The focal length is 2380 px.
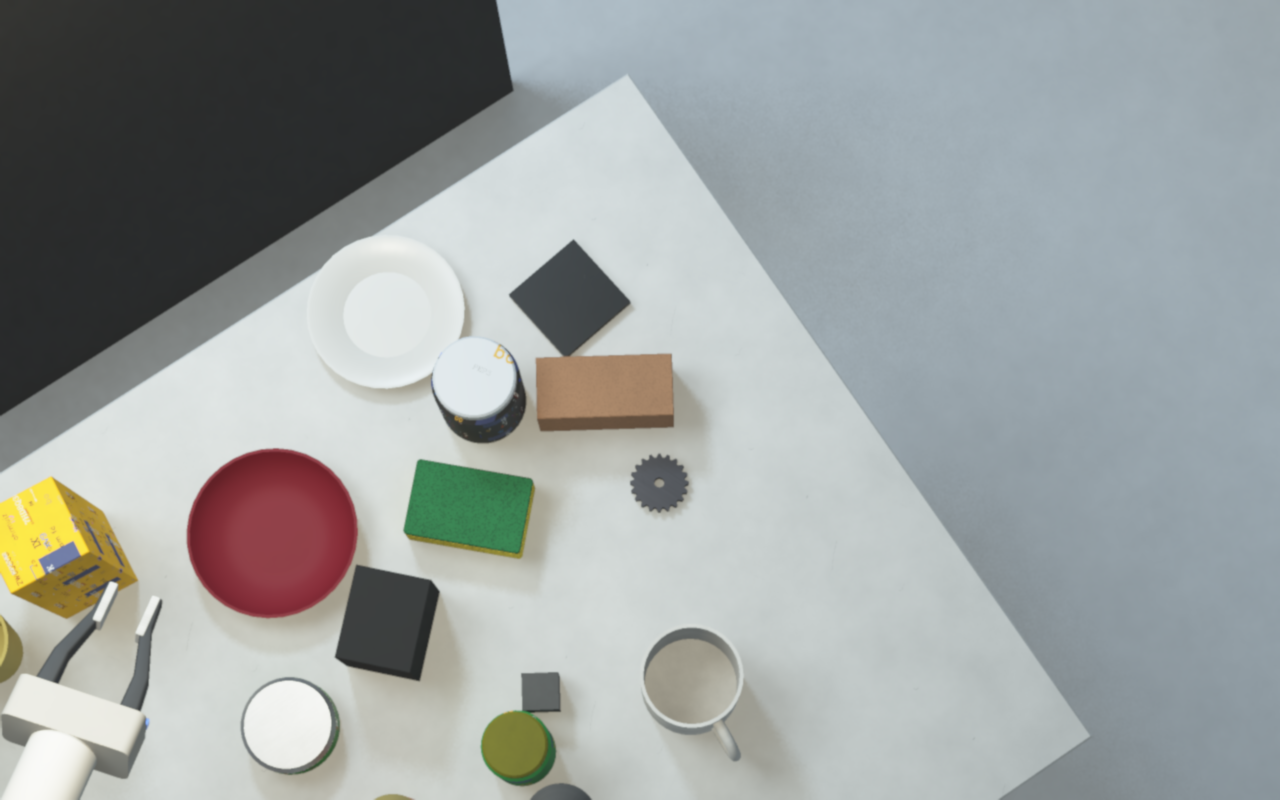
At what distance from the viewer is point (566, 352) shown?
219.8 centimetres

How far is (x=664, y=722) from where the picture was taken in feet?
6.79

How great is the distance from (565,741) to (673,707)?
102mm

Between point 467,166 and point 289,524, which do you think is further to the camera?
point 467,166

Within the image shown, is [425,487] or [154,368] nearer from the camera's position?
[425,487]

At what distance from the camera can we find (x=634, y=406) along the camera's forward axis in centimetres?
213.3

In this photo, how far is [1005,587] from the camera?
2.97 m

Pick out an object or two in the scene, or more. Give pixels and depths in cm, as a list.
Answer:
- can (290, 726): 210.5 cm
- sponge (469, 508): 213.8 cm

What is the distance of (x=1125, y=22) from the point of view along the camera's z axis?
3.12m

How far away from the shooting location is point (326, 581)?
214.8cm

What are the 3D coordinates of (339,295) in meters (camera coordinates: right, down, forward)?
(-0.280, -0.097, 2.212)

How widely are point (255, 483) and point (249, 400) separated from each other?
0.265 feet

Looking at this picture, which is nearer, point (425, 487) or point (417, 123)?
point (425, 487)

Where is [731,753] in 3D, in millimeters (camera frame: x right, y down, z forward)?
(79, 305, 2055)

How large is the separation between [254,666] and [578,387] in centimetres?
38.7

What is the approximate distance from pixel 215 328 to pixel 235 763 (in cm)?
102.3

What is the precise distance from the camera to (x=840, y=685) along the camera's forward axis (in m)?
2.14

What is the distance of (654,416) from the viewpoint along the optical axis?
2137mm
